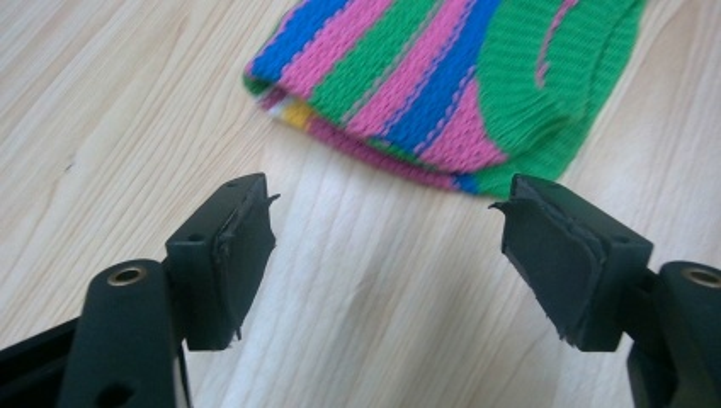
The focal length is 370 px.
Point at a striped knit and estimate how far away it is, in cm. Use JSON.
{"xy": [451, 89], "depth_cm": 13.8}
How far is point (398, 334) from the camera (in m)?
0.127
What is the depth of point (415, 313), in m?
0.129
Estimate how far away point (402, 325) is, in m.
0.128
